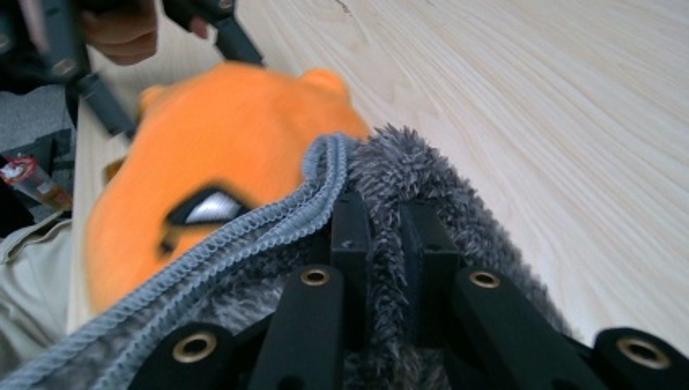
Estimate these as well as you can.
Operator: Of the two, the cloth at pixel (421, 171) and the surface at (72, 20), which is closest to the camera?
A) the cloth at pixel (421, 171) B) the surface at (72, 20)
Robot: A) the cloth at pixel (421, 171)
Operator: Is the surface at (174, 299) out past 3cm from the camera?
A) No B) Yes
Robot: B) Yes
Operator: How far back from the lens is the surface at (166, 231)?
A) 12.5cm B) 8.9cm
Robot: A) 12.5cm
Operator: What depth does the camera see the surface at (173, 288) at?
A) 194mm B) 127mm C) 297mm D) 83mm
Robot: D) 83mm
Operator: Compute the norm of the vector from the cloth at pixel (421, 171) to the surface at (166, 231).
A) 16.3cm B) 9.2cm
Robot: B) 9.2cm
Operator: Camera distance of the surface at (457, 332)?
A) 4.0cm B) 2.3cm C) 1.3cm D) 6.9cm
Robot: D) 6.9cm
